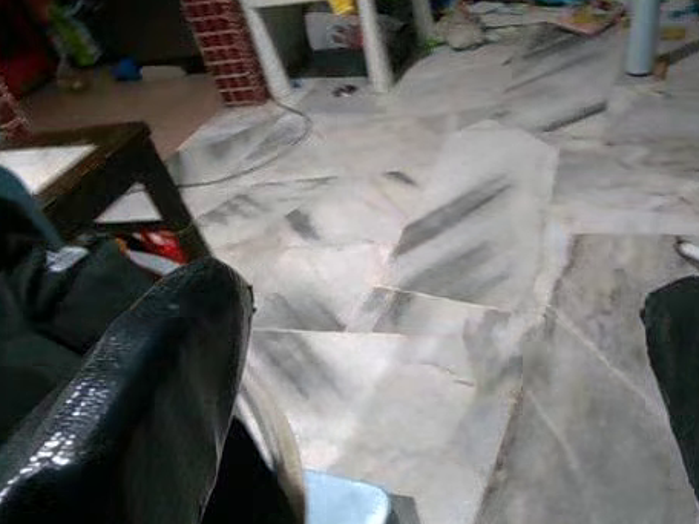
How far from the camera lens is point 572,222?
1.19m

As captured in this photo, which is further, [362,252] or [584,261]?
[362,252]

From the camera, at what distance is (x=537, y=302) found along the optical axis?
105.6 cm

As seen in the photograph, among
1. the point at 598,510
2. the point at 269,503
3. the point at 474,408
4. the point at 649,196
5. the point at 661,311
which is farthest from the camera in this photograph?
the point at 649,196

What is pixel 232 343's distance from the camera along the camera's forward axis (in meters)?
0.09

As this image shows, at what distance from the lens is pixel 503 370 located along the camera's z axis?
0.96m

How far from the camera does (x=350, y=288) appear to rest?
3.964ft

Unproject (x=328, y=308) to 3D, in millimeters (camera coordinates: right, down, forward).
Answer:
(-37, 91, 1177)

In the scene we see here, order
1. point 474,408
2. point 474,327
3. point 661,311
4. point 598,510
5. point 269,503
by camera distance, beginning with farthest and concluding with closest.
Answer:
point 474,327, point 474,408, point 598,510, point 269,503, point 661,311

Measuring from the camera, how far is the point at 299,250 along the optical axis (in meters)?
1.35

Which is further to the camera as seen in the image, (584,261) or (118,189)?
(584,261)

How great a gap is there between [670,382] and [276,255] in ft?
4.19

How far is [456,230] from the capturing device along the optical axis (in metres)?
1.26

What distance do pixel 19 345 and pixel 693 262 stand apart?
104.1 cm

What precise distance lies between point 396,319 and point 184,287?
103.6 centimetres

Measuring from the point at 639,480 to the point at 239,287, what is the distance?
33.02 inches

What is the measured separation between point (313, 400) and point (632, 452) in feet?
1.63

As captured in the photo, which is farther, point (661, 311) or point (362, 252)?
point (362, 252)

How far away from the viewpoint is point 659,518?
0.73 metres

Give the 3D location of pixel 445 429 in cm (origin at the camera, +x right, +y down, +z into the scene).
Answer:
(14.6, 25.5, 91.0)

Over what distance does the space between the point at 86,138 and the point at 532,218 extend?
2.722 feet

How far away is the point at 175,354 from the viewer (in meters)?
0.07

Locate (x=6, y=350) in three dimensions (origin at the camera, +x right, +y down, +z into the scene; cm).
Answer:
(-17.6, 4.6, 32.9)
